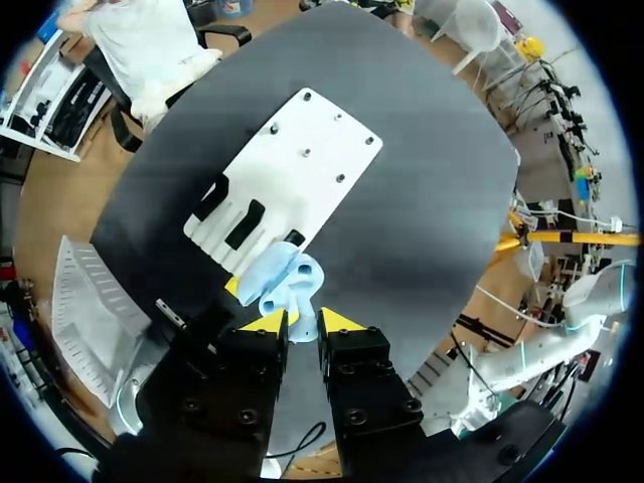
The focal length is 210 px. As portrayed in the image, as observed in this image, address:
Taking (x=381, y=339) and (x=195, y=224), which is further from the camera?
(x=195, y=224)

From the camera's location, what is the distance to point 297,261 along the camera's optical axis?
12.8cm

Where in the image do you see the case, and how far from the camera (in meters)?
(286, 288), 0.127 meters

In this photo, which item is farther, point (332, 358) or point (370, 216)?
point (370, 216)

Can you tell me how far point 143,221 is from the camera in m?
0.272

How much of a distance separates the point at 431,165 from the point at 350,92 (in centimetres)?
19.0

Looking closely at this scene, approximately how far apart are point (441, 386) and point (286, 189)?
1.899 feet

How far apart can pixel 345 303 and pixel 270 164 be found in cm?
22.9

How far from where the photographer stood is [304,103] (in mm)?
290

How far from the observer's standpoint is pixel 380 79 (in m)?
0.311

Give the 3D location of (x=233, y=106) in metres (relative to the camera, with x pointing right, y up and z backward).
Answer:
(-0.125, 0.211, -0.287)

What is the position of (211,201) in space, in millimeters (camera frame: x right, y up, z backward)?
(-130, 44, -258)

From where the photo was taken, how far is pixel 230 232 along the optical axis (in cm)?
26.0

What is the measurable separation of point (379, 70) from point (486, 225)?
15.13 inches

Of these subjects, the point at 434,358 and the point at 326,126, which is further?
the point at 434,358

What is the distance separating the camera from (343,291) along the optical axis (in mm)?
303

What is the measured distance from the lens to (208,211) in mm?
258

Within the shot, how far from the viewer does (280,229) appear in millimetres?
287
